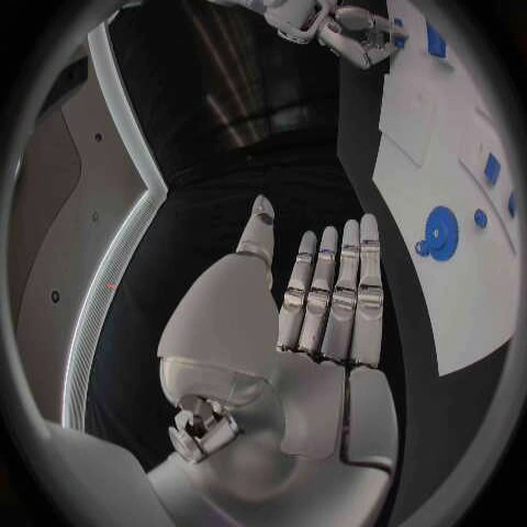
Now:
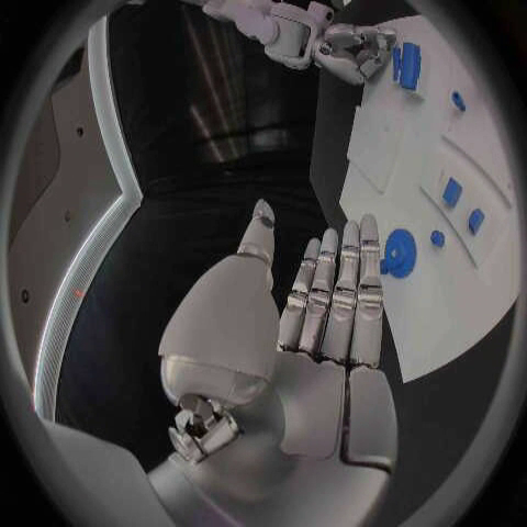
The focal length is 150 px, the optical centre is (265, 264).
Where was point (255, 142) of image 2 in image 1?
[276, 123]
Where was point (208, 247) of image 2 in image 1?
[235, 233]
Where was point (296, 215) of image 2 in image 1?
[324, 195]
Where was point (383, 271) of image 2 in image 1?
[424, 253]
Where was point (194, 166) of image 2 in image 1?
[217, 154]
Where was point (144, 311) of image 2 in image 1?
[175, 299]
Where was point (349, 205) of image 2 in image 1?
[384, 182]
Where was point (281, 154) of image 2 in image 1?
[304, 132]
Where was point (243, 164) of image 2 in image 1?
[266, 146]
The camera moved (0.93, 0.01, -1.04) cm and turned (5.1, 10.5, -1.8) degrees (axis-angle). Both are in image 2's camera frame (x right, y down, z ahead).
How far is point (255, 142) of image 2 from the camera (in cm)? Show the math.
In image 1: (276, 123)
Lens distortion: too large to triangulate
Depth ≈ 101.6 cm
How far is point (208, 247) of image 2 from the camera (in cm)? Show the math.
In image 1: (235, 233)
Lens distortion: too large to triangulate
Depth ≈ 98.2 cm
